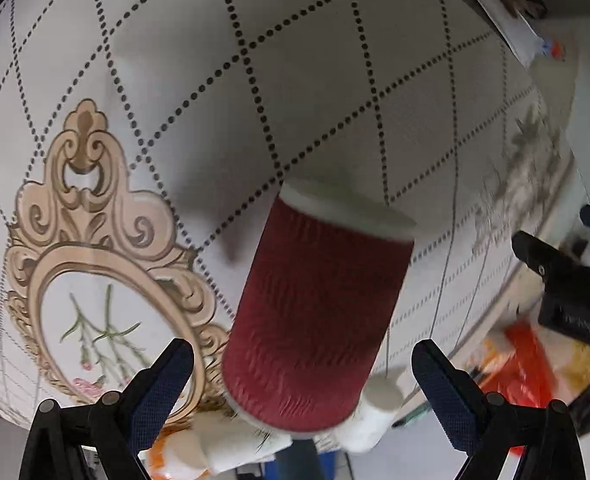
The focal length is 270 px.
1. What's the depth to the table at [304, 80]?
~12.4 cm
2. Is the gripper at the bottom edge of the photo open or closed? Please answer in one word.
Open
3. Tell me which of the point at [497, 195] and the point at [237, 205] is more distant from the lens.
the point at [497, 195]
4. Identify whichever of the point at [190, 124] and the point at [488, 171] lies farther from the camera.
the point at [488, 171]
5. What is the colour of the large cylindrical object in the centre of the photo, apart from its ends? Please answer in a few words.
Dark red
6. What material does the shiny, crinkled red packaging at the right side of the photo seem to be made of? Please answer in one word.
Plastic
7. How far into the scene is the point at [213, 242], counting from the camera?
~16.4 cm
